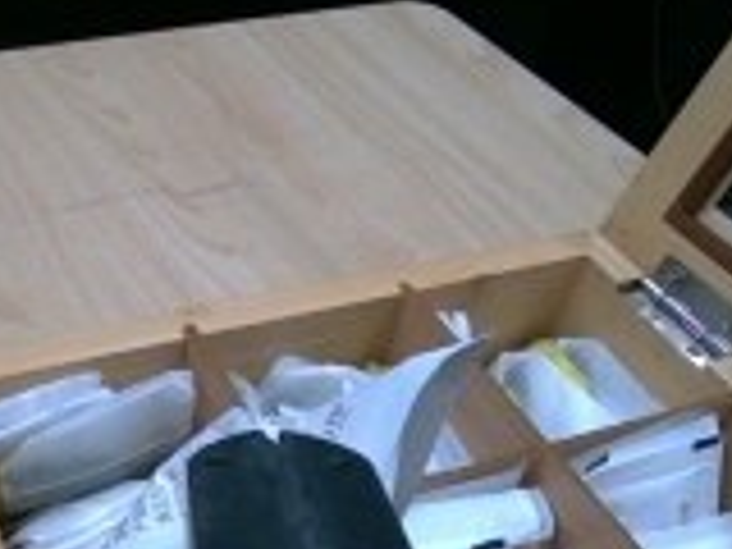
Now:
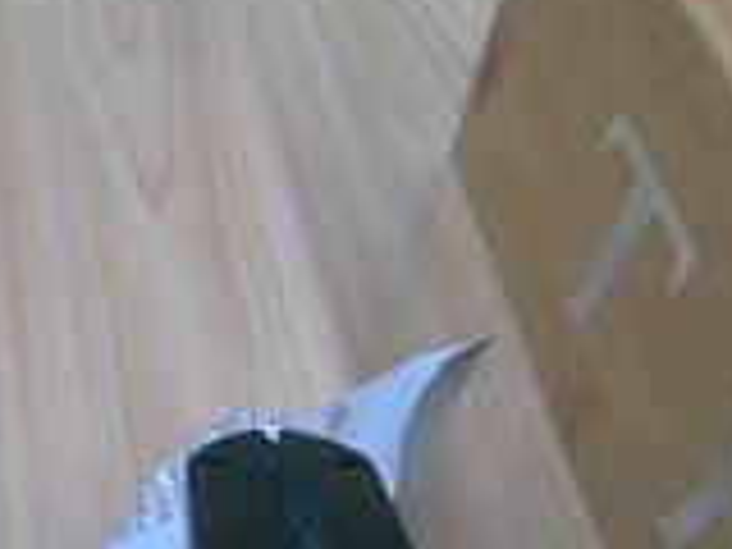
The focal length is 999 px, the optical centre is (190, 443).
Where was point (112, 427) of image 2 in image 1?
out of view
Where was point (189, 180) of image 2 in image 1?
out of view
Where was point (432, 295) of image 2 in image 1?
out of view
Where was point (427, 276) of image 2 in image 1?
out of view
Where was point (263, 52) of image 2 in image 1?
out of view
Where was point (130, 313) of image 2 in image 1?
out of view
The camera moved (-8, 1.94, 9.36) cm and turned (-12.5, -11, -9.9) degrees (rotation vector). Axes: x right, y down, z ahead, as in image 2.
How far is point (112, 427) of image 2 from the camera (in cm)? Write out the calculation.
Same point in image 1: out of view, so can't triangulate
Depth by eye ≈ 18.6 cm
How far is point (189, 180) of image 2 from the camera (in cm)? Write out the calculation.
Same point in image 1: out of view, so can't triangulate
Depth by eye ≈ 21.8 cm
